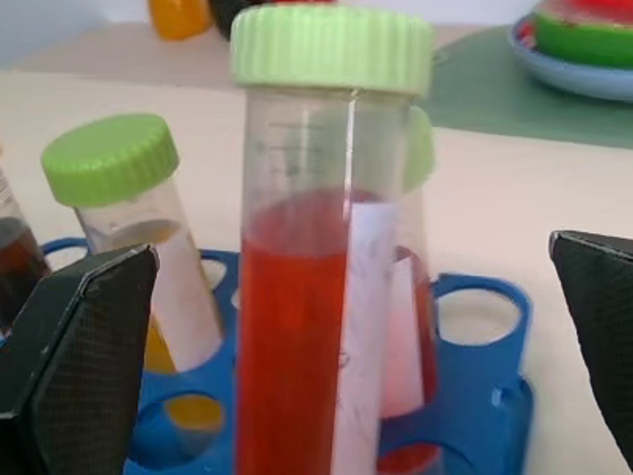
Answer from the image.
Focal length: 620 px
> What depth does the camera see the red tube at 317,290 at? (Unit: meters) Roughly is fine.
About 0.11 meters.
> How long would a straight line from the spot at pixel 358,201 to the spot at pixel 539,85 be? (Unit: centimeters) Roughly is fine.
About 37 centimeters.
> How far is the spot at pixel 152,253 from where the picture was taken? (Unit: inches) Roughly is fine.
About 4 inches.
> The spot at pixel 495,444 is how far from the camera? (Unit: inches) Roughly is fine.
About 6 inches.
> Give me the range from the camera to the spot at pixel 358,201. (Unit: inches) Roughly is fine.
About 4 inches.
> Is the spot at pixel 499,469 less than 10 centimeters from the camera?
No.
